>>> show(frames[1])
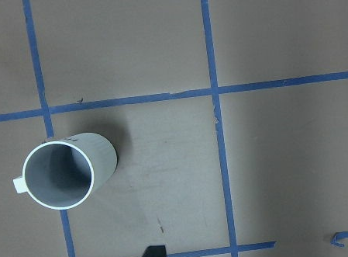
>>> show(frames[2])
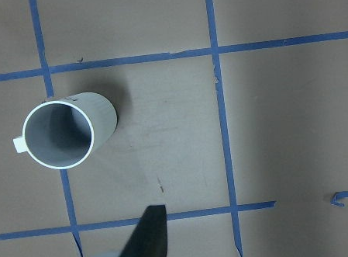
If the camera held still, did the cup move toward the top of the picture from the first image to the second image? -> yes
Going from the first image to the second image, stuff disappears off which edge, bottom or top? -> top
